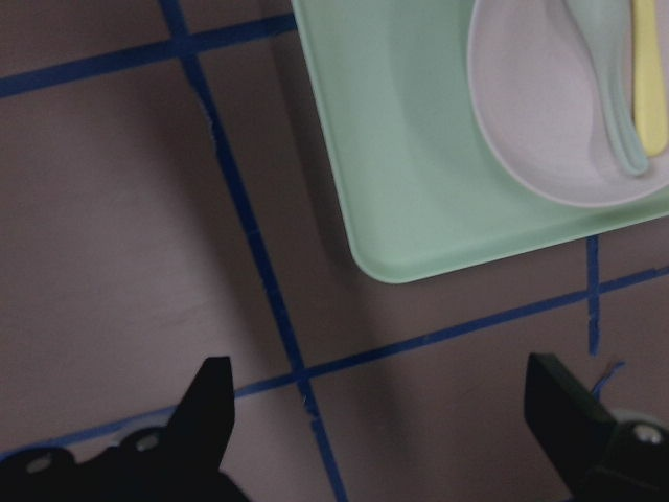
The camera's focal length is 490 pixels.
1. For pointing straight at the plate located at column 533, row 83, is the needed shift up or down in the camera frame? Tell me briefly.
Looks like up.
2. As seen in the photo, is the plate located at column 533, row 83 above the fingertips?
Yes.
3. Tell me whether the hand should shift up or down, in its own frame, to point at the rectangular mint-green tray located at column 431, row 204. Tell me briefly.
Move the gripper up.
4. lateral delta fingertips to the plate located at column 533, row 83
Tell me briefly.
10.7 cm right, more or less.
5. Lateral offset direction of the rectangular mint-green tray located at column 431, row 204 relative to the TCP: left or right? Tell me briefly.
Right for the rectangular mint-green tray.
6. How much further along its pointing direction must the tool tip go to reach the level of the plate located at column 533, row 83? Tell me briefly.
The plate located at column 533, row 83: 18.4 cm.
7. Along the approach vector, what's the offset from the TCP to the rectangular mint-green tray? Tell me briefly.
Still 18.7 cm.
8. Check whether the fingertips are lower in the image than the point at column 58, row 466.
No.
